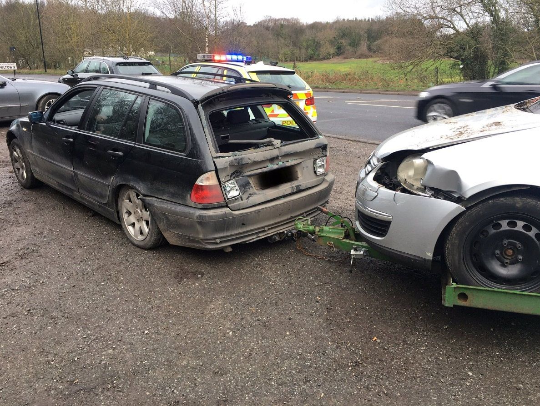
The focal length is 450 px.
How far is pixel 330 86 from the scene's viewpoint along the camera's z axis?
90.2 ft

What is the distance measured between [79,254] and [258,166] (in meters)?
1.96

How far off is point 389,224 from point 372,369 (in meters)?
1.00

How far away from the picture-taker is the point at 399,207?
3.14 metres

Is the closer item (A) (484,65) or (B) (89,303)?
(B) (89,303)

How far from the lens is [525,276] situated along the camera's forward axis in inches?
112

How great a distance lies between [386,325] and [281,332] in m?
0.75

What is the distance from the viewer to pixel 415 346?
116 inches

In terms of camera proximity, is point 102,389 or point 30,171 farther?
point 30,171

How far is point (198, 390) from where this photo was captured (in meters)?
2.61

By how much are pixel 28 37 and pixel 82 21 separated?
11.5 m

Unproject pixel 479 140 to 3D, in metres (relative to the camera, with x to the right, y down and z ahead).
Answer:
(1.40, -0.42, 3.02)

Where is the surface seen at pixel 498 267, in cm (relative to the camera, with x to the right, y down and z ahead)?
(147, 42, 291)

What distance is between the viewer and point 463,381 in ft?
8.66

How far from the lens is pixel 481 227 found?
2.88m

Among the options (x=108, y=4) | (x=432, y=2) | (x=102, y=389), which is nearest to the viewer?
(x=102, y=389)

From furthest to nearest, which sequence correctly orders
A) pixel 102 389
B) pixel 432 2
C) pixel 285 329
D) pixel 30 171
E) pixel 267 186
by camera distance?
pixel 432 2, pixel 30 171, pixel 267 186, pixel 285 329, pixel 102 389

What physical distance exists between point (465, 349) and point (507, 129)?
1497mm

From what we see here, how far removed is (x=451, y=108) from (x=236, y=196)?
25.9 ft

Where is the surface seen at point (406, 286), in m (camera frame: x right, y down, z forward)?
(1.12, 0.68, 3.71)

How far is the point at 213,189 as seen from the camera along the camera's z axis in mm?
3754

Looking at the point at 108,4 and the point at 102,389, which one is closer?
the point at 102,389

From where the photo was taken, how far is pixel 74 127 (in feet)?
16.7
